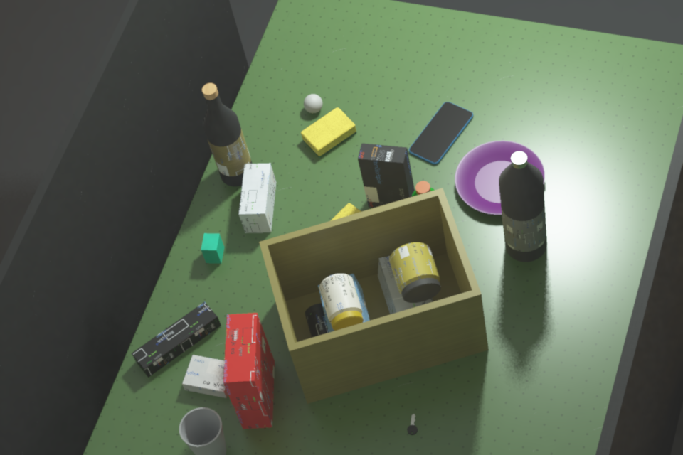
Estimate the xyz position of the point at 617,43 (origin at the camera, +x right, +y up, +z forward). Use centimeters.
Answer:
(62.0, 41.2, 365.5)

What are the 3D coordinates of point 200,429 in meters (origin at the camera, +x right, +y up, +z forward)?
(-0.278, -0.400, 3.218)

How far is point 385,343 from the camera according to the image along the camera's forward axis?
315.3 centimetres

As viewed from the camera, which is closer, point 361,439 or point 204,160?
point 361,439

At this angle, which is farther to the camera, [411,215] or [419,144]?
[419,144]

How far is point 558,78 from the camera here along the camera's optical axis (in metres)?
3.625

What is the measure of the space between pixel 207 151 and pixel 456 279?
3.160 ft

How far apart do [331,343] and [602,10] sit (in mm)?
2046

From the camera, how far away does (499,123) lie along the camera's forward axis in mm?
3580

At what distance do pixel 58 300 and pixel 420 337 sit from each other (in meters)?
0.797

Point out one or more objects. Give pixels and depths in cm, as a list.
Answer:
- box [257, 197]: 346.8 cm

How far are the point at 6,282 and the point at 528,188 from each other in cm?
103.8

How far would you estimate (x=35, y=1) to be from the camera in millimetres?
5118

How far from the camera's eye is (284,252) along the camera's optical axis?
325.6 cm

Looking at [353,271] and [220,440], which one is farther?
[353,271]

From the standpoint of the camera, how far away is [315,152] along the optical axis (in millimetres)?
3595

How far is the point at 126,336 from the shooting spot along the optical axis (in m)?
3.813

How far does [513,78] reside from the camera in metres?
3.642
